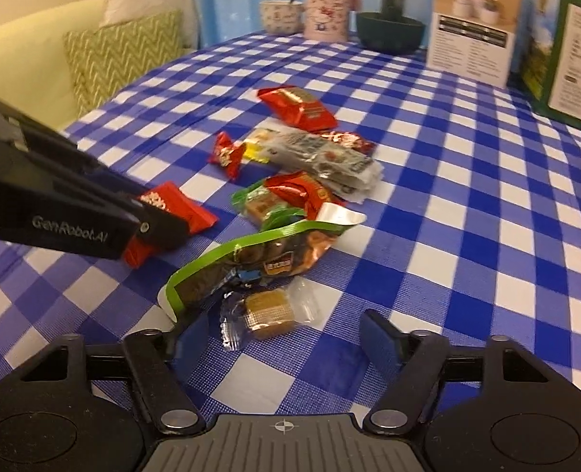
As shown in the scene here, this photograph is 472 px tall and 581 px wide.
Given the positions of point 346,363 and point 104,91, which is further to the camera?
point 104,91

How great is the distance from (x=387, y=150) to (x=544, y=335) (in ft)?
0.633

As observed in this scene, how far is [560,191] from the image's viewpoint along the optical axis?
0.253m

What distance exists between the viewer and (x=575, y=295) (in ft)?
0.566

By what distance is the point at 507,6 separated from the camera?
36.2cm

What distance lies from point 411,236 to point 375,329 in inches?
4.27

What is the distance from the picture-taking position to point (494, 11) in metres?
0.378

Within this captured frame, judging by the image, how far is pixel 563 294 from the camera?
17.4 cm

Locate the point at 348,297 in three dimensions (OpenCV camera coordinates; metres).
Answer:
(0.030, 0.031, 0.181)

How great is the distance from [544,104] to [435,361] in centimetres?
46.3

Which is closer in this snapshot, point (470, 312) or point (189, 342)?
point (189, 342)

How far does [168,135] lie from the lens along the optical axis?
1.017 ft

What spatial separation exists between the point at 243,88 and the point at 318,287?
0.959ft

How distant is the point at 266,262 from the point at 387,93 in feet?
0.967

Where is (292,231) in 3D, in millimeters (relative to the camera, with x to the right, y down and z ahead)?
(1, -2, 176)

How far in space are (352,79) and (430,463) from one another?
432mm

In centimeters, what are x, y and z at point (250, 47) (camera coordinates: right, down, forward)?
(-6.6, -31.5, 54.0)

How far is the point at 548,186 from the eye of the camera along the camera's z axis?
0.257 m

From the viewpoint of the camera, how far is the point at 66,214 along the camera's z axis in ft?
0.344

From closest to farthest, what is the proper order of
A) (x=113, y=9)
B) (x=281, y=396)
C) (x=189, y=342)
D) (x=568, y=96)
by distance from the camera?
(x=189, y=342) → (x=281, y=396) → (x=568, y=96) → (x=113, y=9)

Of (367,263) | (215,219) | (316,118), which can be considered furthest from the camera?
(316,118)

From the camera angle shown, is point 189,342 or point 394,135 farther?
point 394,135

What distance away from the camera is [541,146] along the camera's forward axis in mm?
305
